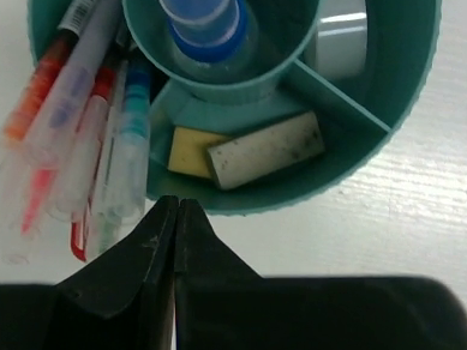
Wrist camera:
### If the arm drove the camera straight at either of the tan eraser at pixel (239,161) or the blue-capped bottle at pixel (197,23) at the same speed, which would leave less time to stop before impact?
the blue-capped bottle

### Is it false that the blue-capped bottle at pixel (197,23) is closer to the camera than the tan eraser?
no

